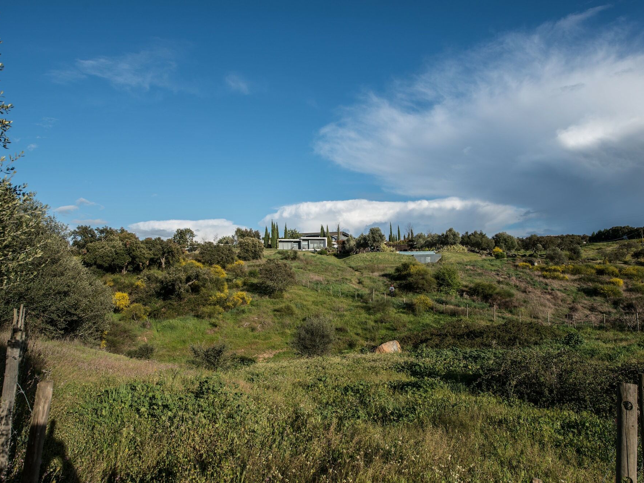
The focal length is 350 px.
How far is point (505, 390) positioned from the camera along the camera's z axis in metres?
10.7

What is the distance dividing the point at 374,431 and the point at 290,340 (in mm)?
24479

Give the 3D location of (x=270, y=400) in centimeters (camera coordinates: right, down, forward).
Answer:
(-138, 427, 939)

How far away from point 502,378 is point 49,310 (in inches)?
904

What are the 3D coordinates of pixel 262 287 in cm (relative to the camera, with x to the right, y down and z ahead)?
(-727, 565, 4304)

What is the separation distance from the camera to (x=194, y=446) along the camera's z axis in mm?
5512

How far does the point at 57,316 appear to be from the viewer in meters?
20.6

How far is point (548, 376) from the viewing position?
33.3 feet

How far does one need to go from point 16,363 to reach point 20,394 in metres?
3.53

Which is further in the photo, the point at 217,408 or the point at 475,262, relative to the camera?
the point at 475,262

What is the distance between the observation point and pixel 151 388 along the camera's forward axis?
8756 mm

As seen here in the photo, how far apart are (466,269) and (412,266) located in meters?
10.7

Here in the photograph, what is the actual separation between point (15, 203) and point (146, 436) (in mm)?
4930

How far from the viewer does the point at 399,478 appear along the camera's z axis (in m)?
4.91

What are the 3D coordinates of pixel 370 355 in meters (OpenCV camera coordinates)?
(3.16, 7.45, 22.85)

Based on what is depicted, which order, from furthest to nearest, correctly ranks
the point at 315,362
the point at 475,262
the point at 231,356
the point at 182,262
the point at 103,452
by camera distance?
the point at 475,262
the point at 182,262
the point at 231,356
the point at 315,362
the point at 103,452

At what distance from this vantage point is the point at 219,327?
33178 mm

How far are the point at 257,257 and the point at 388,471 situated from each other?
207ft

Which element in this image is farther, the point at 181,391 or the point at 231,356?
the point at 231,356

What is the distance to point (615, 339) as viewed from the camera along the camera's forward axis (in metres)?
23.1

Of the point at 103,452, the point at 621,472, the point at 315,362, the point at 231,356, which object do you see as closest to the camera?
the point at 621,472

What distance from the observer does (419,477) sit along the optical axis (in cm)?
502

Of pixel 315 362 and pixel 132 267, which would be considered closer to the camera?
pixel 315 362
